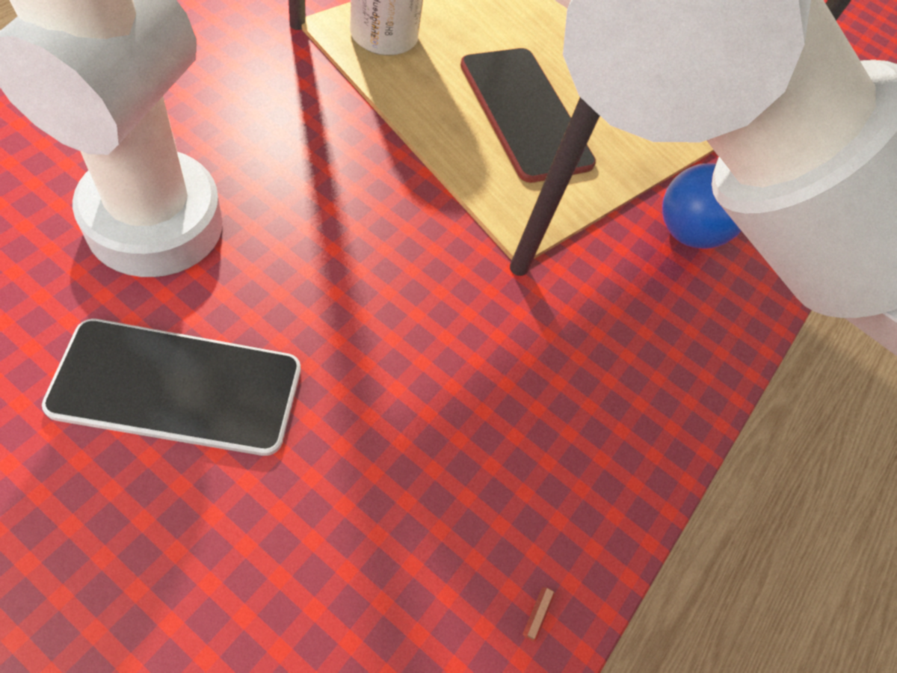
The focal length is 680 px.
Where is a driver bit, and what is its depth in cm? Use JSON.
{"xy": [538, 614], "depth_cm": 39.6}
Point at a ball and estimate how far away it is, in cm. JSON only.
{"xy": [697, 210], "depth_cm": 51.6}
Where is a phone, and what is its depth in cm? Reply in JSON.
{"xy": [522, 110], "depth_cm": 59.1}
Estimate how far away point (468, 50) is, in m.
0.631
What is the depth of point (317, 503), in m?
0.414
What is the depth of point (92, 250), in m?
0.463
